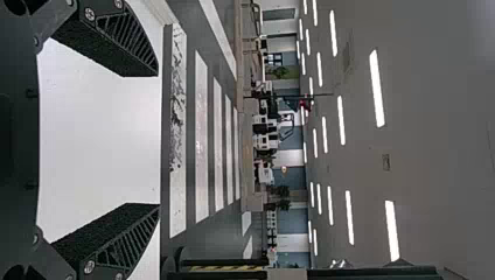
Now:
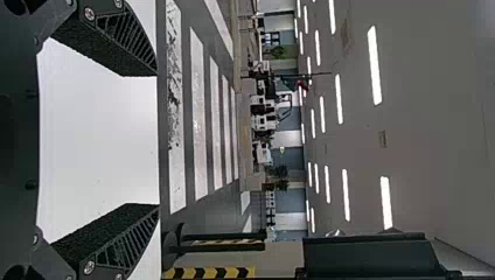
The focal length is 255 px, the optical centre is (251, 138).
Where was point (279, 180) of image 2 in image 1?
[281, 200]
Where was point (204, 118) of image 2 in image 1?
[207, 137]
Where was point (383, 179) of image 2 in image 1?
[388, 203]
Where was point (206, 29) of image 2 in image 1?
[210, 52]
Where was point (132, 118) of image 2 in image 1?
[135, 157]
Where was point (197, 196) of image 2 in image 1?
[198, 218]
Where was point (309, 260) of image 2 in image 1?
out of view
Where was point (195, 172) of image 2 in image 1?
[196, 193]
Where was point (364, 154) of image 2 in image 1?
[368, 176]
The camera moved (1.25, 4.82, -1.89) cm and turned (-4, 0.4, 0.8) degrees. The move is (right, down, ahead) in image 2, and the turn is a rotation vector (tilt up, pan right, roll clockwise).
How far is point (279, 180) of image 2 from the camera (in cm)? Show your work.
Same point in image 1: (281, 200)
Lens distortion: small
With the camera's turn undone = (281, 200) rotated by (4, -0.4, -0.8) degrees = (280, 181)
Parallax in x = 280 − 279 = 1 px, too small to triangulate
Estimated depth ≈ 1163.7 cm
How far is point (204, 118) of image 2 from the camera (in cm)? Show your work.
Same point in image 1: (207, 137)
Lens distortion: small
With the camera's turn undone = (207, 137) rotated by (4, -0.4, -0.8) degrees = (205, 120)
Parallax in y = 120 − 118 = 2 px, too small to triangulate
Estimated depth ≈ 374.1 cm
